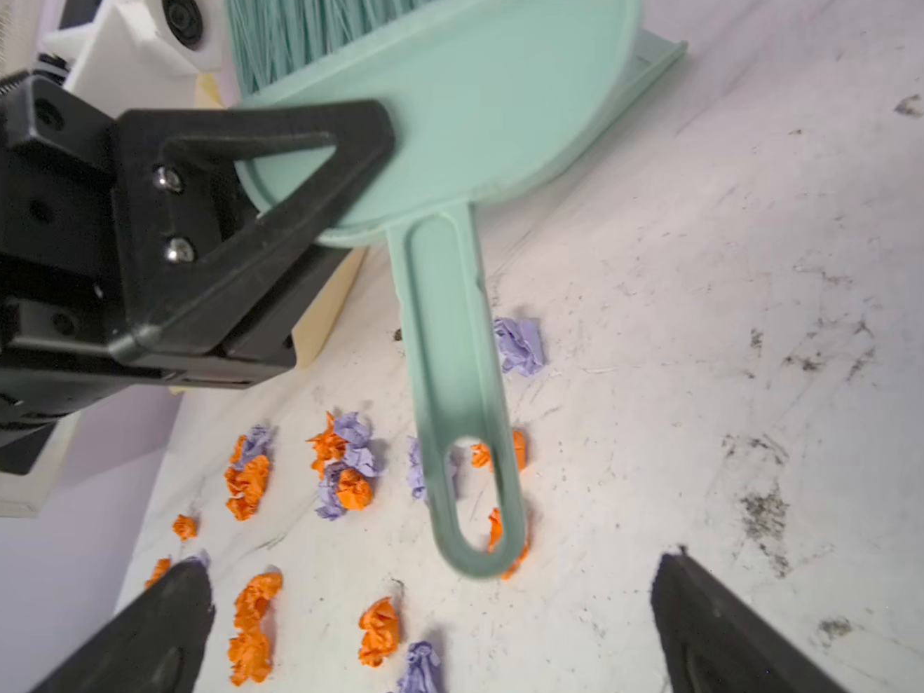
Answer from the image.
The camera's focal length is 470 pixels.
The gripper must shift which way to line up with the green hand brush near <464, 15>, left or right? right
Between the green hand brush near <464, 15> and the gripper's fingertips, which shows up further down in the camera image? the gripper's fingertips
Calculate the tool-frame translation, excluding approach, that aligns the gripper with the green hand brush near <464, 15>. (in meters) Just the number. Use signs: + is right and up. (0.012, 0.097)
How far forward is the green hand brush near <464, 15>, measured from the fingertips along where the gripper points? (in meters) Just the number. 0.079
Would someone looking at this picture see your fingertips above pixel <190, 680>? yes
